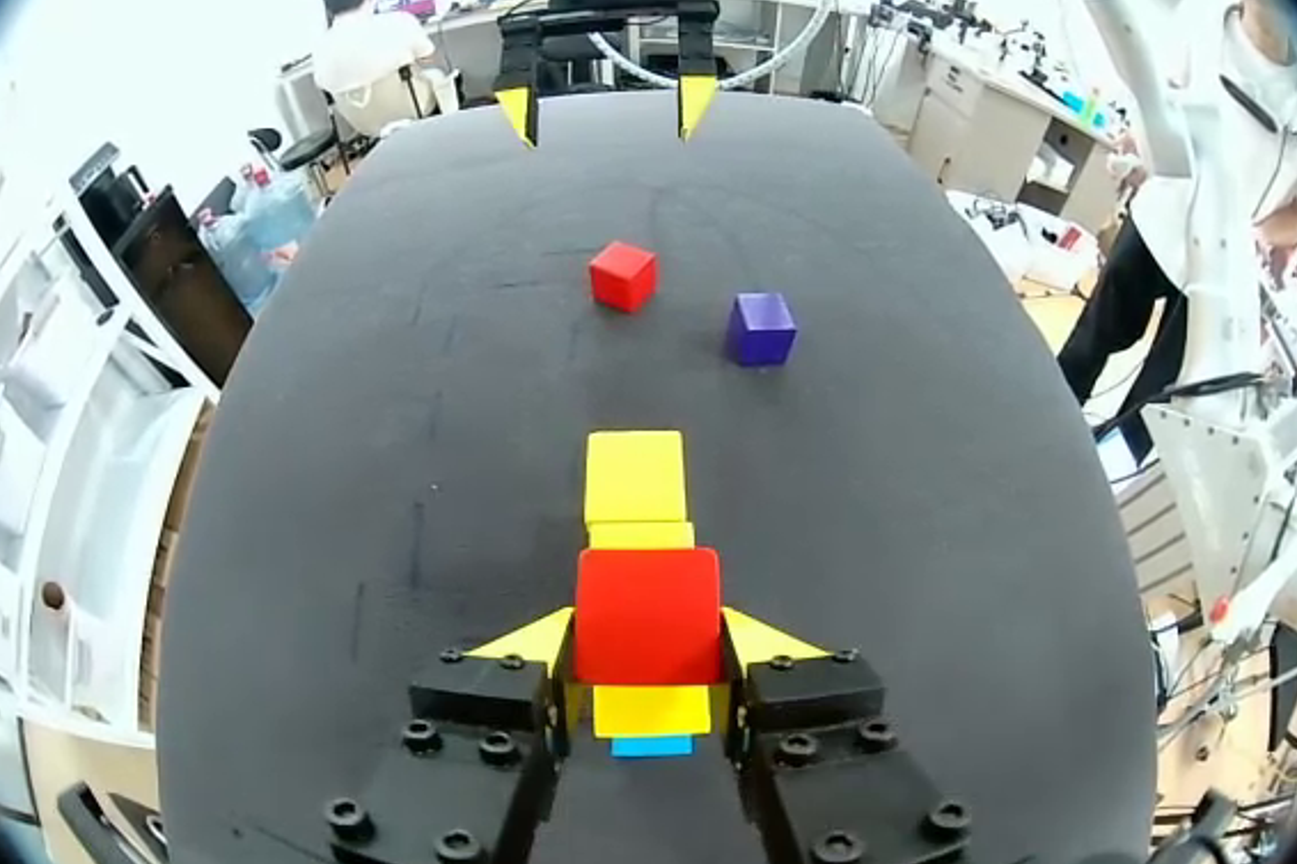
Does the yellow cube located at column 635, row 468 fail to be nearer the camera than the purple cube located at column 764, row 331?
no

In top-left-origin pixel coordinates, is the y of the yellow cube located at column 635, row 468 minus the y of the purple cube located at column 764, row 331 negative or positive?
positive

